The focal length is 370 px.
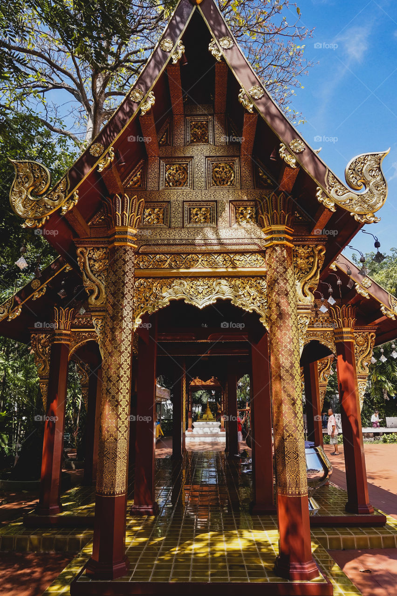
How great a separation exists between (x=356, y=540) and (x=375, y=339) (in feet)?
13.8

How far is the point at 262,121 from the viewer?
4414mm

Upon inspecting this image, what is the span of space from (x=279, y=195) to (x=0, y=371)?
1088cm

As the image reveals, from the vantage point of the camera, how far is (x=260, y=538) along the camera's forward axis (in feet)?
15.9

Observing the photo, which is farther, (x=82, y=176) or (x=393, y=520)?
(x=393, y=520)

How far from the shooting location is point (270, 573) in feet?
12.3

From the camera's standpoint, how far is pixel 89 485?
28.9 feet

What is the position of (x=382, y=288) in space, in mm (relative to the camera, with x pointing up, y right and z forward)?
(161, 3264, 6613)

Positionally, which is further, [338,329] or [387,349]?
[387,349]

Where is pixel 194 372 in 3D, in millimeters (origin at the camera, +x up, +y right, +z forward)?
(-2956, -158, 14812)

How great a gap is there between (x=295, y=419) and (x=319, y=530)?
313 centimetres

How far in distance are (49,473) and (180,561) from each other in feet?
11.1

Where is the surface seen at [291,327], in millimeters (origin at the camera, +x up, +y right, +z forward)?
(-332, 1043, 4180)

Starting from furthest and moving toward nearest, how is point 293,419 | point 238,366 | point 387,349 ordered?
point 387,349 > point 238,366 > point 293,419

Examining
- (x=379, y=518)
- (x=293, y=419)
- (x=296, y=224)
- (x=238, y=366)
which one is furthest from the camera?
(x=238, y=366)

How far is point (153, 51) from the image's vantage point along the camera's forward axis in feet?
13.5

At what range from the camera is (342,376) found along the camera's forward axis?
693 cm

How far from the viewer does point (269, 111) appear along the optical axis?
4125 mm

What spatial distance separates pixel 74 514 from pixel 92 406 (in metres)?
3.46

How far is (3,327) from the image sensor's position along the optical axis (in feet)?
22.0

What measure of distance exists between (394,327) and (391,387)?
57.4 ft

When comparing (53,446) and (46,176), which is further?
(53,446)

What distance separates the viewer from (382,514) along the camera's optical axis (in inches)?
246
